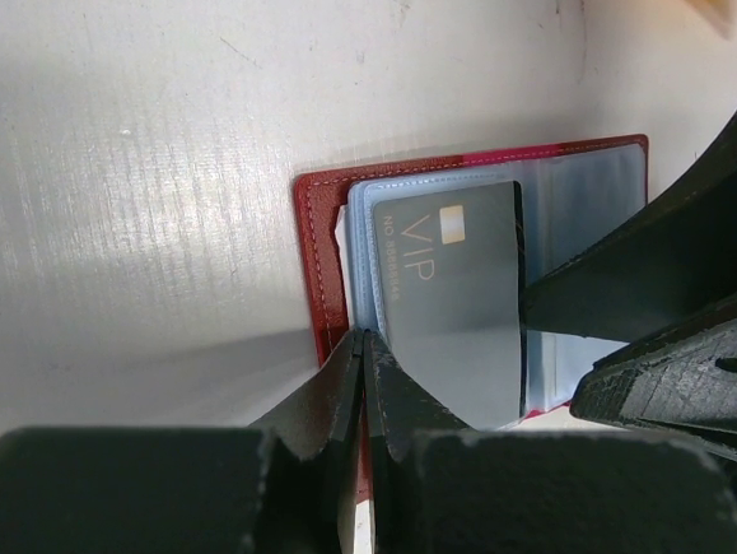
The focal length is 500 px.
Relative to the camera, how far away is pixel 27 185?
101 mm

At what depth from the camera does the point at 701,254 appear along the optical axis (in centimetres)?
16.5

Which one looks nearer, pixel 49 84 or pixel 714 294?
pixel 49 84

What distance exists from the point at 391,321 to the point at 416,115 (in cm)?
6.5

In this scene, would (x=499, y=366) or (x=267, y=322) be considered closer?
(x=267, y=322)

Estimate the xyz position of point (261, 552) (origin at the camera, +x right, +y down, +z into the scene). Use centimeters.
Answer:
(-0.7, 1.9, 3.4)

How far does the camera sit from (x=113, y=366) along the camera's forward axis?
0.374ft

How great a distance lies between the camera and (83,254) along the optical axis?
0.354 ft

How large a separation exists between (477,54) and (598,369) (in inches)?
4.36

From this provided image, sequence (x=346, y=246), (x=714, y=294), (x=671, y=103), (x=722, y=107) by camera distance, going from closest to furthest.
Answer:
(x=346, y=246)
(x=714, y=294)
(x=671, y=103)
(x=722, y=107)

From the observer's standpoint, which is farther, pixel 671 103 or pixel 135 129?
pixel 671 103

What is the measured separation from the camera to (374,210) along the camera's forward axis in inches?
5.77

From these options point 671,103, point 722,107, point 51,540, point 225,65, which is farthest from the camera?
point 722,107

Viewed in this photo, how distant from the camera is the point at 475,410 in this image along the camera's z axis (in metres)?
0.18

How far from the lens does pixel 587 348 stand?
0.693 ft

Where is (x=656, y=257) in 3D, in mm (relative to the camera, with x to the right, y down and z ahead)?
(96, -6, 166)

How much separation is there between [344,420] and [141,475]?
53 mm

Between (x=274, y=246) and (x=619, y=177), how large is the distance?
6.30 inches

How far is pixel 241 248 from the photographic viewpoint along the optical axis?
5.07 inches

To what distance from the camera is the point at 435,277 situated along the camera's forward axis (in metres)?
0.16

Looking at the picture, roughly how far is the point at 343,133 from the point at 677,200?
111mm

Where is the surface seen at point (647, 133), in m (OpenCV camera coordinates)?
(0.135, -0.070, 0.242)

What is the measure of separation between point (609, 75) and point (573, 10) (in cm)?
3.5
